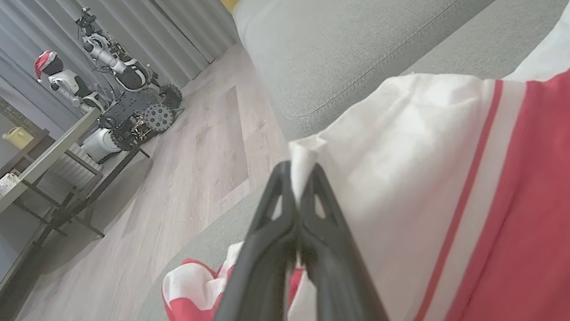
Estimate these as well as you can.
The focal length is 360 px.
Which is nearest the camera out of pixel 165,111 and pixel 425,233? Answer in a sentence.
Answer: Of pixel 165,111 and pixel 425,233, nearest the camera position is pixel 425,233.
Estimate how far from the lens pixel 126,236 is. Answer in a sentence.
Answer: Measured from the camera, pixel 126,236 is 163.9 centimeters away.
What's the straight distance from pixel 126,236 over to pixel 62,297? Answer in a sentence.
Answer: The segment joining pixel 126,236 and pixel 62,297 has a length of 38.3 centimeters.
From where this photo was taken, how far away is pixel 62,297? Answer in a sentence.
Answer: In this image, the depth of pixel 62,297 is roughly 162.6 centimeters.
Checking: how far is pixel 448,217 from my camera right now? Answer in a sentence.
Answer: The z-distance from the camera to pixel 448,217 is 13.3 centimeters.
